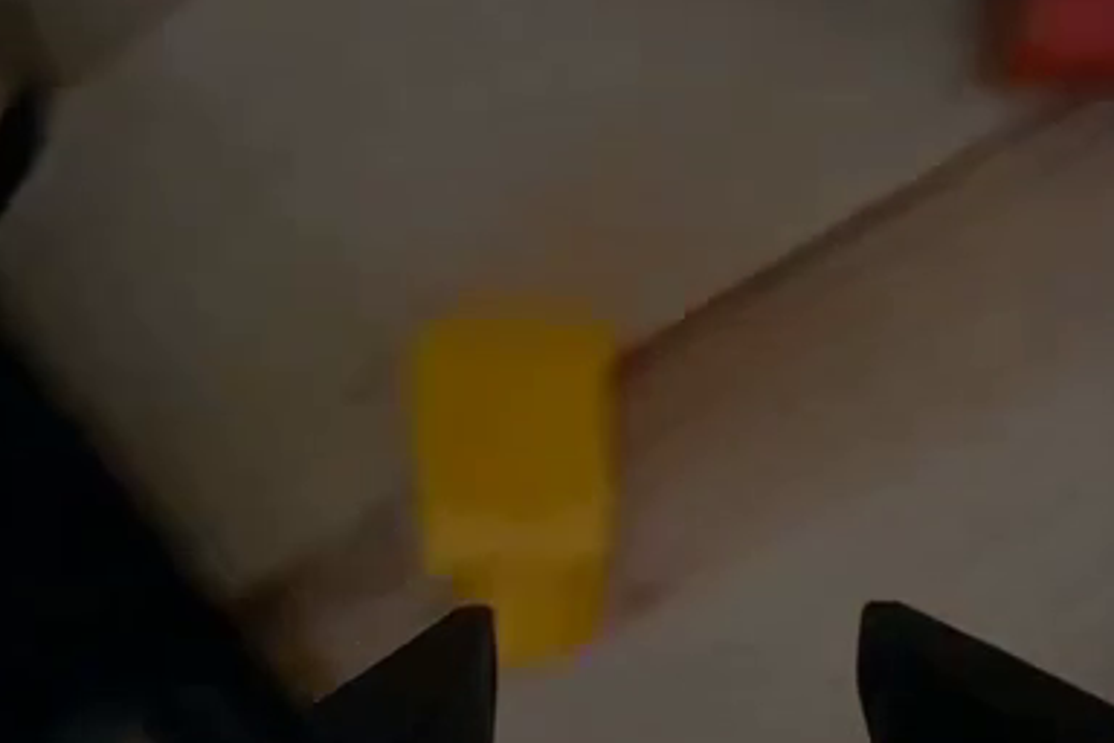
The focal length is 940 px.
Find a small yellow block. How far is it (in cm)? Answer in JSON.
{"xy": [514, 477], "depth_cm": 14.9}
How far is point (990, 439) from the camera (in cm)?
17.8
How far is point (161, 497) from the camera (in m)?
0.187
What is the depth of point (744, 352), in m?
0.174
